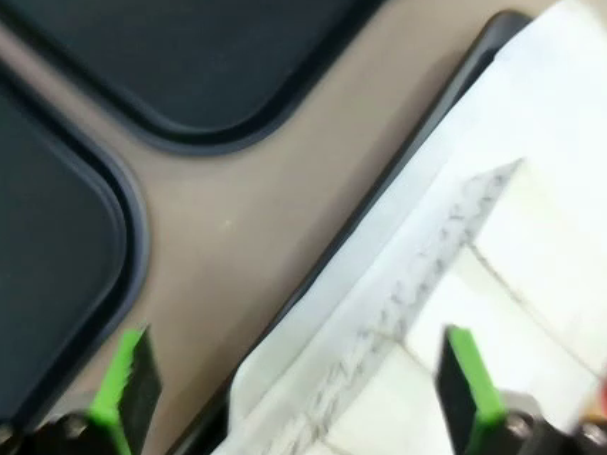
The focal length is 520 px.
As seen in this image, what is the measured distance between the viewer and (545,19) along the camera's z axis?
0.211m

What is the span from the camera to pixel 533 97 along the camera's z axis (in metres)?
0.209

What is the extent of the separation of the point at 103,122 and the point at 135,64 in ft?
0.091

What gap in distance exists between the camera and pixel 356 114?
21.4 cm

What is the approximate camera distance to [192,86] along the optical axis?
201 mm

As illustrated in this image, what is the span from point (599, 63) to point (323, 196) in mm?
151

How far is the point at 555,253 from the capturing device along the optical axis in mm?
207

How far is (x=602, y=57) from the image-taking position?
0.216 meters

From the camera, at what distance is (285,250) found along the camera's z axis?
208 mm

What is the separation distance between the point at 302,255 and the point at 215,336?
0.048 metres

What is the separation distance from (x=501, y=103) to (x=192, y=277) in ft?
0.488

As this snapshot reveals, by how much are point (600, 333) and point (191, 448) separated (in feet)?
0.620

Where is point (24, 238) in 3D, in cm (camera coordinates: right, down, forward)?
(-11.2, 0.5, 18.9)

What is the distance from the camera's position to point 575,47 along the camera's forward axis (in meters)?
0.213

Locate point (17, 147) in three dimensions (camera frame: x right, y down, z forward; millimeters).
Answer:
(-118, -33, 191)

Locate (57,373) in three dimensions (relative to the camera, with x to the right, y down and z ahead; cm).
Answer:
(-10.0, 6.1, 19.1)

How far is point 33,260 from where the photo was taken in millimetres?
190

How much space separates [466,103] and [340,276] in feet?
0.295
